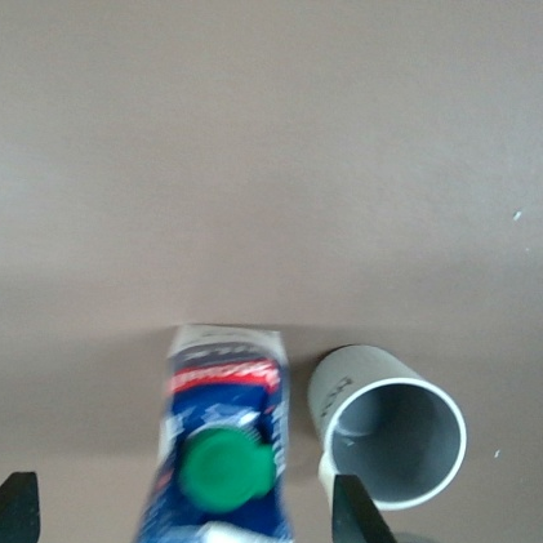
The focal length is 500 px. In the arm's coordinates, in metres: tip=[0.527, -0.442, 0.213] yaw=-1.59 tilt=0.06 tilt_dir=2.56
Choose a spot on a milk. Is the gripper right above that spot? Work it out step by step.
Milk: at (221, 515)
Where the gripper would land: (192, 465)
Error right in the picture ~ 0.010 m
Error up in the picture ~ -0.021 m
Picture right, in the arm's axes = (cos(yaw), sin(yaw)) = (cos(-1.59), sin(-1.59)) = (-0.019, -1.000)
Picture up, in the arm's axes = (-sin(yaw), cos(yaw)) = (1.000, -0.019)
Move = error right * picture right + error up * picture up = 0.010 * (-0.019, -1.000) + (-0.021) * (1.000, -0.019) = (-0.021, -0.010) m
New position = tip + move = (0.527, -0.442) + (-0.021, -0.010) = (0.506, -0.452) m
Length of the move = sqrt((-0.021)**2 + (-0.010)**2) = 0.023 m
Lined up (within 0.02 m)? 0.023 >= 0.02, so no
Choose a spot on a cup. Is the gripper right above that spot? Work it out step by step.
Cup: at (391, 428)
Where the gripper would land: (192, 465)
Error right in the picture ~ 0.131 m
Error up in the picture ~ -0.051 m, after correcting for the viewing angle (in raw pixels, the point is above the landing spot)
Picture right, in the arm's axes = (cos(yaw), sin(yaw)) = (cos(-1.59), sin(-1.59)) = (-0.019, -1.000)
Picture up, in the arm's axes = (-sin(yaw), cos(yaw)) = (1.000, -0.019)
Move = error right * picture right + error up * picture up = 0.131 * (-0.019, -1.000) + (-0.051) * (1.000, -0.019) = (-0.053, -0.130) m
New position = tip + move = (0.527, -0.442) + (-0.053, -0.130) = (0.474, -0.572) m
Length of the move = sqrt((-0.053)**2 + (-0.130)**2) = 0.140 m
Lined up (within 0.02 m)? 0.140 >= 0.02, so no
